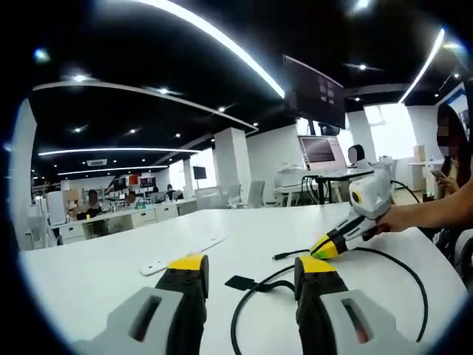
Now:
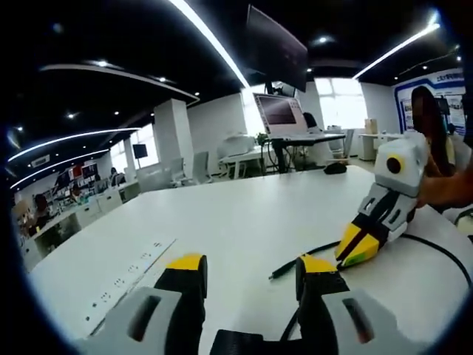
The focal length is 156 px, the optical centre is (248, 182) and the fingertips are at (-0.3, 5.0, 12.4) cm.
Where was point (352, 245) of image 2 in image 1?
[318, 248]
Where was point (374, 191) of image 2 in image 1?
[350, 215]
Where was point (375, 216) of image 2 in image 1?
[342, 231]
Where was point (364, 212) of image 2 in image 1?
[337, 228]
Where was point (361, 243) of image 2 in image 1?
[323, 246]
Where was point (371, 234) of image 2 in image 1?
[332, 241]
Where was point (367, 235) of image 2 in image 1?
[330, 242]
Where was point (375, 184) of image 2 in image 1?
[353, 210]
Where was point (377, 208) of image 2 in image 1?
[346, 226]
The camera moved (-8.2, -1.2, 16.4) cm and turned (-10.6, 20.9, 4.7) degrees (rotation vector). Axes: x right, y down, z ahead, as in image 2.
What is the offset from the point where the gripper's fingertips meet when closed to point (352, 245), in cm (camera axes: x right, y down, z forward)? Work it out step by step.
Match in image 1: (318, 248)
Lens distortion: too large to triangulate
Depth ≈ 14.3 cm
Right of the camera ≈ 12.3 cm
Down from the camera ≈ 7.5 cm
Offset = (right, down, depth) - fingertips = (12.3, 7.5, 14.3) - (-0.3, 5.0, 12.4) = (12.6, 2.5, 1.9) cm
Is that point where the fingertips would close? no
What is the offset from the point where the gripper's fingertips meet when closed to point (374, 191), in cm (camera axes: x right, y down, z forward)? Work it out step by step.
Match in image 1: (350, 215)
Lens distortion: too large to triangulate
Depth ≈ 17.7 cm
Right of the camera ≈ 18.8 cm
Down from the camera ≈ 1.3 cm
Offset = (right, down, depth) - fingertips = (18.8, 1.3, 17.7) - (-0.3, 5.0, 12.4) = (19.1, -3.7, 5.3) cm
Is that point where the fingertips would close? no
